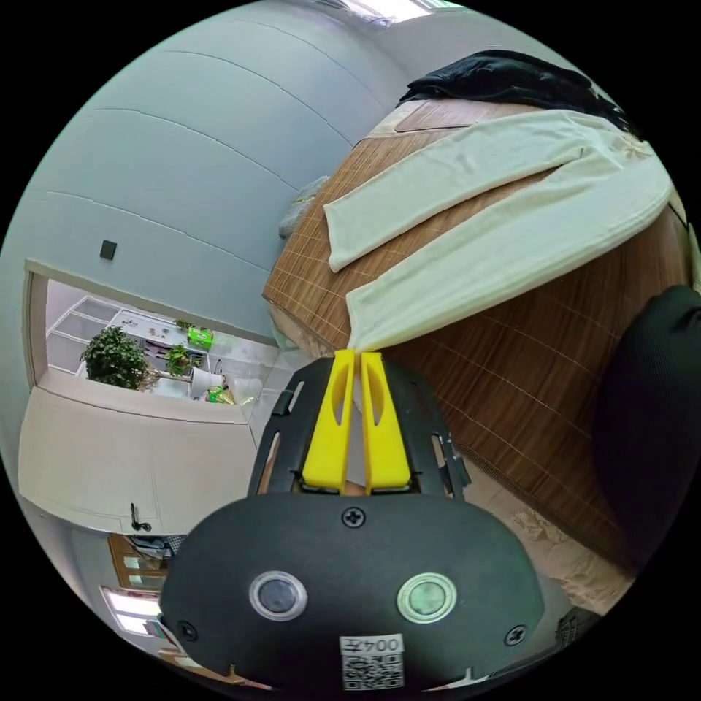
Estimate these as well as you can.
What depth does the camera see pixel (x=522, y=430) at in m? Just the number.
0.20
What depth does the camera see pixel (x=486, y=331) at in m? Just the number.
0.25
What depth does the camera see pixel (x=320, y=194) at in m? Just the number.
0.57
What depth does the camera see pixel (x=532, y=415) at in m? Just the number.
0.20
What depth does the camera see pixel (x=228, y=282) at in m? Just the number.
1.06
